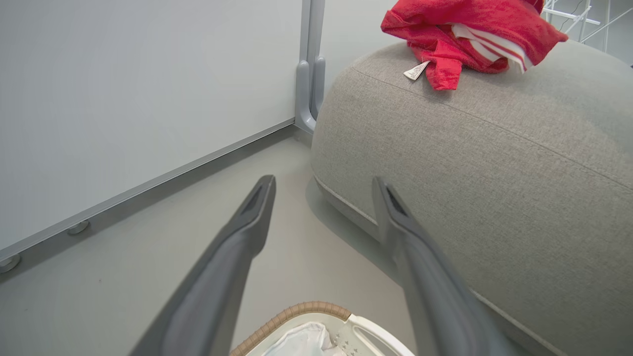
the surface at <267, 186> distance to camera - 3.7 in
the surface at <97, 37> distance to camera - 11.7 in
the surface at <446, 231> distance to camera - 12.2 in
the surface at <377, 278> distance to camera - 17.4 in
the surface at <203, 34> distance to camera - 15.8 in
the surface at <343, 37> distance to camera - 27.0 in
